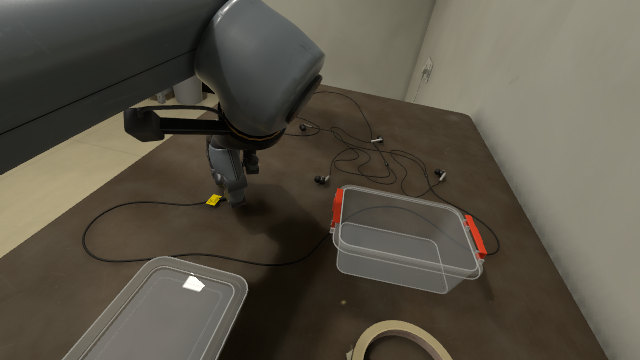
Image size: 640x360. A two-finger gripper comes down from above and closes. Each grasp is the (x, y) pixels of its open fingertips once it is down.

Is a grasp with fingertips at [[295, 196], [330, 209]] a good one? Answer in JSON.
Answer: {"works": false, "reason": "finger_hits_object"}

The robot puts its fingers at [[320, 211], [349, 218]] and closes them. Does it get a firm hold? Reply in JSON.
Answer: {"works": true}

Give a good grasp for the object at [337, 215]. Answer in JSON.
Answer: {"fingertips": [[320, 221], [346, 226]]}

